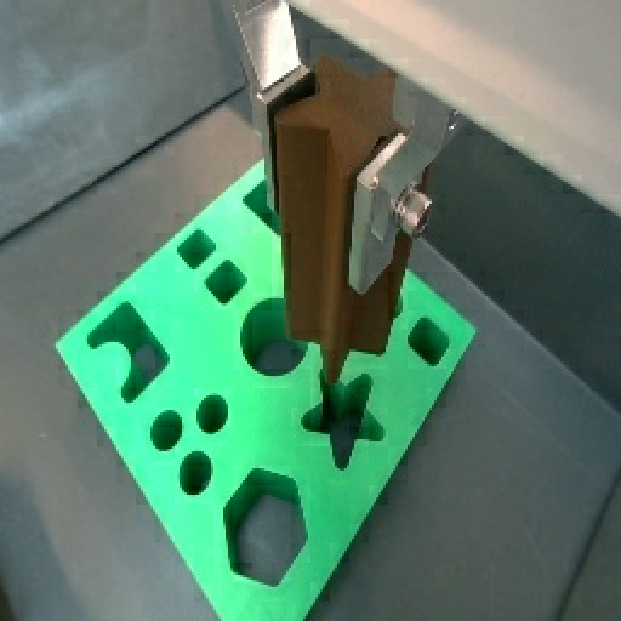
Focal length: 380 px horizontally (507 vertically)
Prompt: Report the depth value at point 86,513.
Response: 27.7 cm.

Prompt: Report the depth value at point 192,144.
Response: 45.5 cm.

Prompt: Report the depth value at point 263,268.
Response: 31.5 cm.

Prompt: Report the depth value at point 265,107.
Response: 12.7 cm.

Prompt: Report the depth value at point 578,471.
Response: 29.4 cm.

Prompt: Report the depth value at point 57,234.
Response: 39.3 cm.

